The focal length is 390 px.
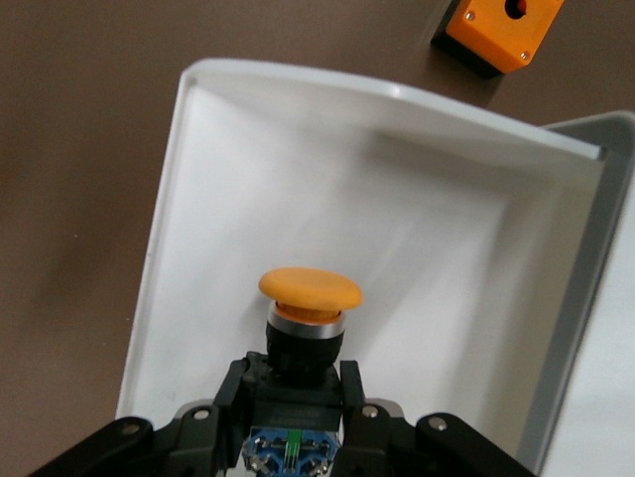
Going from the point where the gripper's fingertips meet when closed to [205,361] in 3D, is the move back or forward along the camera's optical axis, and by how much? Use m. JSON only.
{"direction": "forward", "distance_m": 0.020}

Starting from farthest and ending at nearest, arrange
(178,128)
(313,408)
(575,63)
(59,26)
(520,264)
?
(575,63) > (59,26) > (520,264) > (178,128) > (313,408)

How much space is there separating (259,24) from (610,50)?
39.0 centimetres

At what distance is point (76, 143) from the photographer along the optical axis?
0.354 meters

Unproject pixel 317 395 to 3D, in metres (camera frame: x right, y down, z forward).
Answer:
(-0.001, 0.056, 0.138)

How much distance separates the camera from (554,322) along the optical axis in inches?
6.08

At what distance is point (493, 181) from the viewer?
0.613ft

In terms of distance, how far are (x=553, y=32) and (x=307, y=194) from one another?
0.406 metres

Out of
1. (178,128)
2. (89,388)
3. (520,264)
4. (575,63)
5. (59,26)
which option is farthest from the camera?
(575,63)

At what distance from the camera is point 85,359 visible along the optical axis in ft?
1.274

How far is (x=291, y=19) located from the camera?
1.204ft

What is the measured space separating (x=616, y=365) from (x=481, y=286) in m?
0.065

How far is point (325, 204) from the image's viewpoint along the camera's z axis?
0.587 feet

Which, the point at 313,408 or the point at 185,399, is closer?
the point at 313,408

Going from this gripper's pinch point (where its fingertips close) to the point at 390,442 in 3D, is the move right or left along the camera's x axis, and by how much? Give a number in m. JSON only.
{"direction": "right", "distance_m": 0.030}

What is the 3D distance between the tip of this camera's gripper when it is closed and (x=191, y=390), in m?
0.057

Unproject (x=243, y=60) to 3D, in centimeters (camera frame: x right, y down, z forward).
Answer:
(-7.3, -17.2, 36.6)

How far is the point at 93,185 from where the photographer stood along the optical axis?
362 millimetres

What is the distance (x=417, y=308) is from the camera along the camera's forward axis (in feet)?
0.645

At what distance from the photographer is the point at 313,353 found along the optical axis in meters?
0.139

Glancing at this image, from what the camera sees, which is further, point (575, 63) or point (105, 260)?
point (575, 63)

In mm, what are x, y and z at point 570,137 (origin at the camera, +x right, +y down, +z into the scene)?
(100, -41, 152)

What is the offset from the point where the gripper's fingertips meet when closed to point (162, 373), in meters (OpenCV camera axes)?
(-0.064, 0.003, 0.017)

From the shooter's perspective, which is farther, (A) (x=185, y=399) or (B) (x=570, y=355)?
(A) (x=185, y=399)

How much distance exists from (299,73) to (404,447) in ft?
0.397

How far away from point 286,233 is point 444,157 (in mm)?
83

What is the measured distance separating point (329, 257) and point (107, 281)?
11.54 inches
